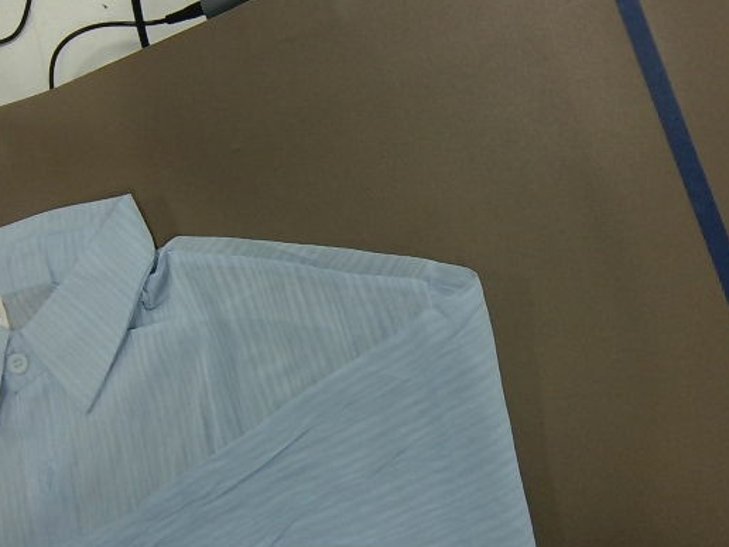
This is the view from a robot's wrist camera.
how far apart point (403, 92) and point (428, 502)
Report lengths in cm. Answer: about 21.0 cm
How far does point (615, 170) lie from the point of view of this shot, in cm? Answer: about 31.6 cm
Relative to the camera, is point (728, 281) nearer than point (34, 523)? Reply YES or NO. Answer: YES
Say whether point (618, 383) is located less than 19 cm from the camera that shot this. Reply YES or NO. Answer: NO
How far is point (615, 170) from point (34, 523), in cm? Answer: about 36.9 cm
